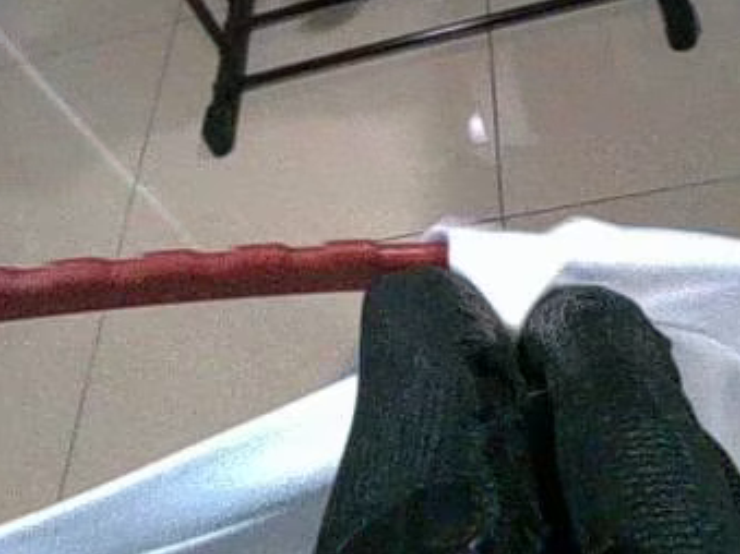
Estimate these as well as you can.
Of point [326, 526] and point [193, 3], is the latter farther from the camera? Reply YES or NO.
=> YES
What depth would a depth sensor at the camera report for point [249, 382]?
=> Somewhere near 99.7 centimetres.
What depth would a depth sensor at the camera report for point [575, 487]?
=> I'd say 6.3 centimetres.
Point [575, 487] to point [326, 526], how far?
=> 1.8 centimetres
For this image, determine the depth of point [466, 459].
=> The camera is 6.3 centimetres from point [466, 459].
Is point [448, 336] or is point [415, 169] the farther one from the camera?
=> The more distant is point [415, 169].
